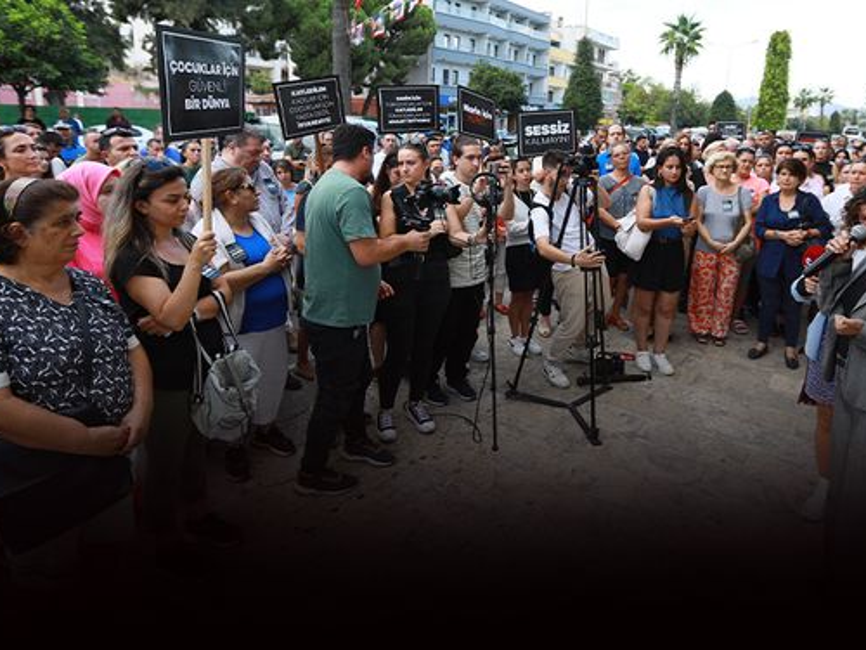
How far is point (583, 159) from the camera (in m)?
4.387
